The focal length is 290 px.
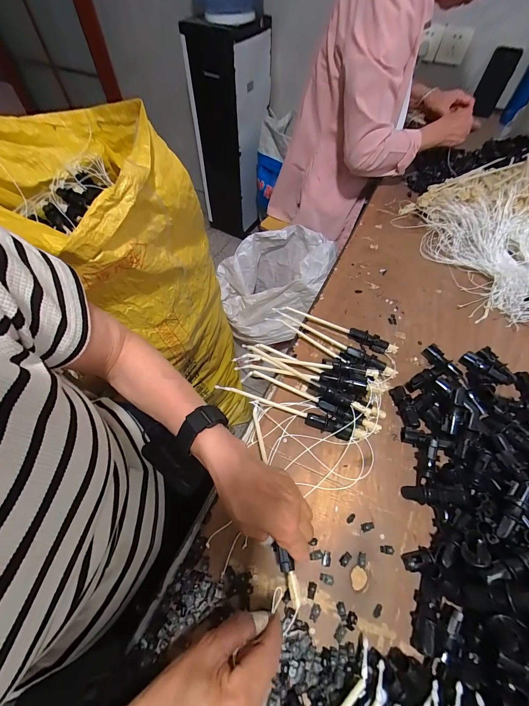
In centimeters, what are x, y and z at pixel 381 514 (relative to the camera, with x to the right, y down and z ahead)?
(15.0, 20.6, 37.1)

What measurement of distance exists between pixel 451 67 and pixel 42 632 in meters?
1.641

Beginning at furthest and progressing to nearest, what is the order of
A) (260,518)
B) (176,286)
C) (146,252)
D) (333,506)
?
(176,286) → (146,252) → (333,506) → (260,518)

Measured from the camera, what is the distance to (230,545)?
0.345 meters

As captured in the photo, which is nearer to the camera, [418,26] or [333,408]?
[333,408]

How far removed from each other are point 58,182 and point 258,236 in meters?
0.511

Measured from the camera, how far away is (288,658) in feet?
0.967

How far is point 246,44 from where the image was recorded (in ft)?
3.270

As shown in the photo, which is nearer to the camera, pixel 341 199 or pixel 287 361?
pixel 287 361

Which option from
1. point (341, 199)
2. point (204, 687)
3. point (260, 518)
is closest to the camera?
point (204, 687)

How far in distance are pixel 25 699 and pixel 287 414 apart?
0.347 metres

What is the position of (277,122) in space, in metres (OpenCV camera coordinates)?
(0.058, -1.004, 1.266)

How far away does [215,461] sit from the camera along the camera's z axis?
0.282 meters

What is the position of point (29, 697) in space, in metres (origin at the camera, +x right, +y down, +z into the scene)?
(-0.179, 0.262, 0.220)

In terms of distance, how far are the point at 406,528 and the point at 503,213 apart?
623mm

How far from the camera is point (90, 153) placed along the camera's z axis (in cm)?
54.6

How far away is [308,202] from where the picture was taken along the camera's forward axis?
0.869 metres

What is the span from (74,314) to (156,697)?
296 mm

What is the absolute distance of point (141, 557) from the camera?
0.324 m

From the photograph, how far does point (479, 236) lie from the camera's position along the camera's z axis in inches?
23.83

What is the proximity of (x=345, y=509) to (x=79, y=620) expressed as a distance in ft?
0.995

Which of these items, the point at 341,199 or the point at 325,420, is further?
the point at 341,199

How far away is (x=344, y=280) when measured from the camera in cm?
58.3
